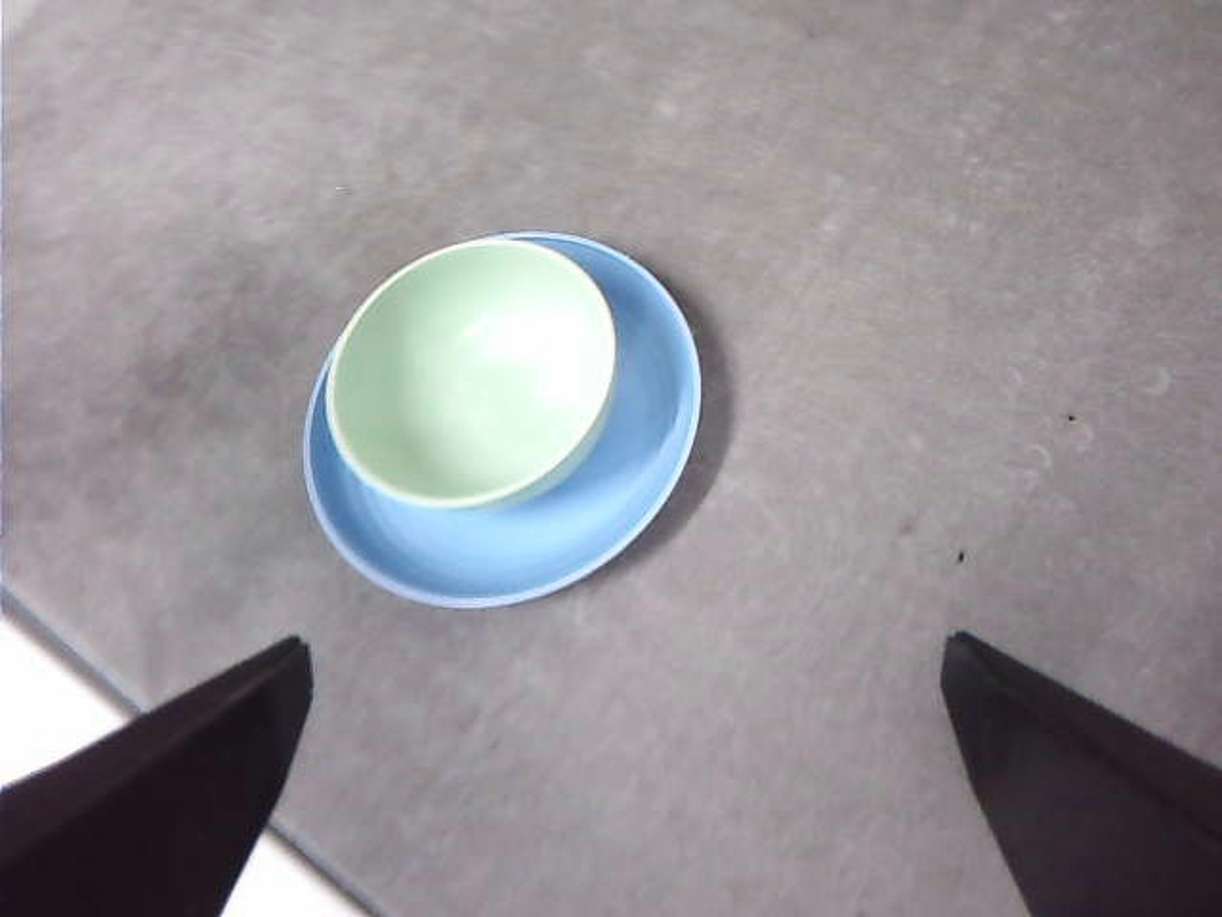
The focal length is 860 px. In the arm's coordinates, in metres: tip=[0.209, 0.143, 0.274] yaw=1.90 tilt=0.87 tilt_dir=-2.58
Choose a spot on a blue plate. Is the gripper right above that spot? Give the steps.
Blue plate: at (489, 554)
Spot straight below the gripper: (788, 810)
Error right in the image ≈ -0.127 m
Error up in the image ≈ 0.110 m
Image right, in the arm's axes = (cos(yaw), sin(yaw)) = (cos(1.90), sin(1.90)) = (-0.323, 0.946)
Image up, in the arm's axes = (-sin(yaw), cos(yaw)) = (-0.946, -0.323)
Move = error right · image right + error up · image up = -0.127 · (-0.323, 0.946) + 0.110 · (-0.946, -0.323) = (-0.063, -0.156) m
New position = tip + move = (0.209, 0.143) + (-0.063, -0.156) = (0.146, -0.013) m
Length of the move = √((-0.063)² + (-0.156)²) = 0.168 m
Lined up (within 0.02 m)? 0.168 ≥ 0.02, so no
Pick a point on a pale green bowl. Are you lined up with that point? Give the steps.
Pale green bowl: at (472, 367)
Spot straight below the gripper: (788, 810)
Error right in the image ≈ -0.139 m
Error up in the image ≈ 0.206 m
Image right, in the arm's axes = (cos(yaw), sin(yaw)) = (cos(1.90), sin(1.90)) = (-0.323, 0.946)
Image up, in the arm's axes = (-sin(yaw), cos(yaw)) = (-0.946, -0.323)
Move = error right · image right + error up · image up = -0.139 · (-0.323, 0.946) + 0.206 · (-0.946, -0.323) = (-0.150, -0.198) m
New position = tip + move = (0.209, 0.143) + (-0.150, -0.198) = (0.059, -0.055) m
Length of the move = √((-0.150)² + (-0.198)²) = 0.248 m
Lined up (within 0.02 m)? 0.248 ≥ 0.02, so no
